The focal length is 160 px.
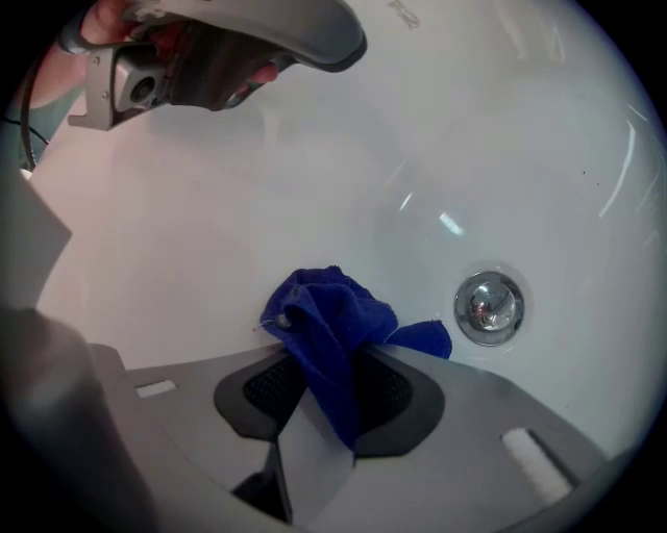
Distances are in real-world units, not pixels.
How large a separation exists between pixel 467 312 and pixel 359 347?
0.394 feet

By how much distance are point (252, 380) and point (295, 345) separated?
0.033 meters

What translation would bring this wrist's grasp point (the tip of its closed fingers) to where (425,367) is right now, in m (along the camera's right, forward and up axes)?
(0.048, -0.048, 0.005)

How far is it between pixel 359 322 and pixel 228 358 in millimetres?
78

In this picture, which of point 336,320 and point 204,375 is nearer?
point 204,375

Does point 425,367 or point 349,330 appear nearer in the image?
point 425,367

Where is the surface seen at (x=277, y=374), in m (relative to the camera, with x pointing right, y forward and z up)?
(-0.030, 0.070, -0.059)

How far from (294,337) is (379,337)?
55 millimetres

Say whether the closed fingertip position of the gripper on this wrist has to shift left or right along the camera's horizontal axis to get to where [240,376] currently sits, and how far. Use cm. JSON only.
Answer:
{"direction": "left", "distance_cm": 3.5}

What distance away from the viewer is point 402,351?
79 mm

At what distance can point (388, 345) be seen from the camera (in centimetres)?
9.0

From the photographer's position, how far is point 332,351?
0.287 ft

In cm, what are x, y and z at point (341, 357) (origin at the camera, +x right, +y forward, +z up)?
(0.4, 8.7, -5.7)

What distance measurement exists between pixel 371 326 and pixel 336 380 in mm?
41

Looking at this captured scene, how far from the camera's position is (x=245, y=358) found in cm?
6.9

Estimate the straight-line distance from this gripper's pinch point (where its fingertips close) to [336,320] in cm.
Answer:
2.1

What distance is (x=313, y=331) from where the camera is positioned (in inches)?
3.55

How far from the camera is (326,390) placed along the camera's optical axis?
83 mm

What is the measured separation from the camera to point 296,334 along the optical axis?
0.295 feet

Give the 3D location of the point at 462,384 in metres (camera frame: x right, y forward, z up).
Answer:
(0.049, 0.041, -0.047)

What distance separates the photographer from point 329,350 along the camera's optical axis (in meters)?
0.088

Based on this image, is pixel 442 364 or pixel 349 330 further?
pixel 349 330

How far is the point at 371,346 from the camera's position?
8.9 centimetres
